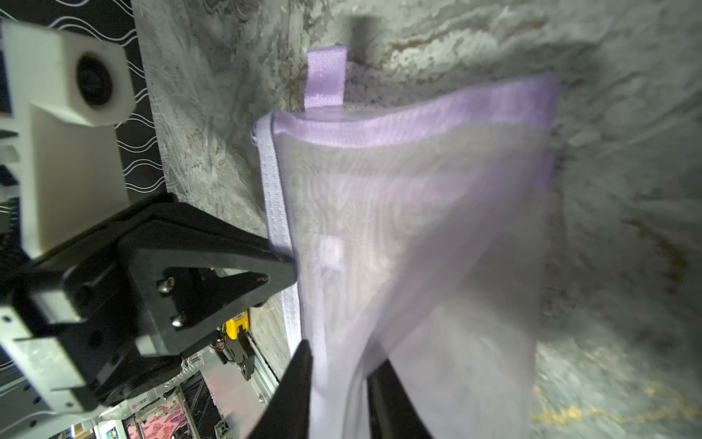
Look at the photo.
**Which one is less deep in the scene, the spot at pixel [136, 231] or the spot at pixel [379, 357]?**
The spot at pixel [379, 357]

**What is the depth value of the spot at pixel [421, 410]? A rough figure will do.**
12 cm

**Which is at less depth: the spot at pixel [168, 227] or the spot at pixel [229, 160]?**
The spot at pixel [168, 227]

**Roughly how far is the spot at pixel [519, 285] from the spot at pixel [379, 357] in the actual scene? A rough figure will do.**
5 cm

**What's the as-the-crow-flies distance from the spot at pixel [421, 410] to the spot at pixel [400, 209]? A rough figure will do.**
10 cm

**What's the camera depth reading for the spot at pixel [400, 209]? A rough figure will do.**
10 cm

**What is the depth value of the spot at pixel [519, 285]? A rough figure will do.**
8 cm

**How far is the spot at pixel [168, 227] to the spot at pixel [229, 160]? A rough figure will do.**
12 cm

